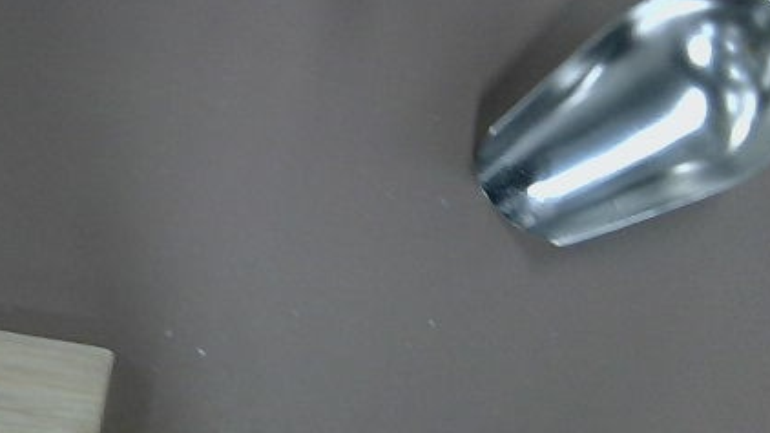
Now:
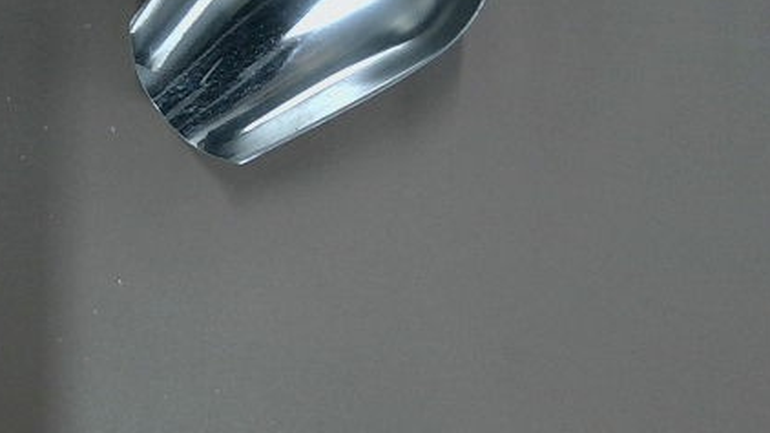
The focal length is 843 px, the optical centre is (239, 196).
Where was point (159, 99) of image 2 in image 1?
[491, 188]
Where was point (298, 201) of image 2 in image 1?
[580, 276]
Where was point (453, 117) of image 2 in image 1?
[712, 221]
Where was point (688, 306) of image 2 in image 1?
out of view
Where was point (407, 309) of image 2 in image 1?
[652, 369]
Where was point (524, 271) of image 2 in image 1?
[747, 347]
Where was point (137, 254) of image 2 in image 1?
[447, 306]
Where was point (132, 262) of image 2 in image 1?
[442, 311]
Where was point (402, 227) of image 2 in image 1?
[658, 304]
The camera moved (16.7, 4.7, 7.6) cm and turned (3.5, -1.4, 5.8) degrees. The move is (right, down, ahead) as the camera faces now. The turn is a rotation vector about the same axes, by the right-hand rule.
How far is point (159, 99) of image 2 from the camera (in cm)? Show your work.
Match in image 1: (491, 188)
Lens distortion: small
With the camera's turn undone = (491, 188) rotated by (-3.5, 1.4, -5.8) degrees = (514, 213)
Parallax in x = 514 - 159 = 355 px
Pixels from centre = 514 - 239 = 275 px
Depth = (focal length × move right - pixels from centre × move ahead) / parallax = (843 × 16.7 - 275 × 7.6) / 355 = (14078.1 - 2090) / 355 = 11988.1 / 355 = 33.8 cm
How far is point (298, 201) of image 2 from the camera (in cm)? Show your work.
Match in image 1: (580, 276)
Lens distortion: small
With the camera's turn undone = (580, 276) rotated by (-3.5, 1.4, -5.8) degrees = (616, 293)
Parallax in x = 616 - 298 = 318 px
Pixels from centre = 616 - 239 = 377 px
Depth = (focal length × move right - pixels from centre × move ahead) / parallax = (843 × 16.7 - 377 × 7.6) / 318 = (14078.1 - 2865.2) / 318 = 11212.9 / 318 = 35.3 cm
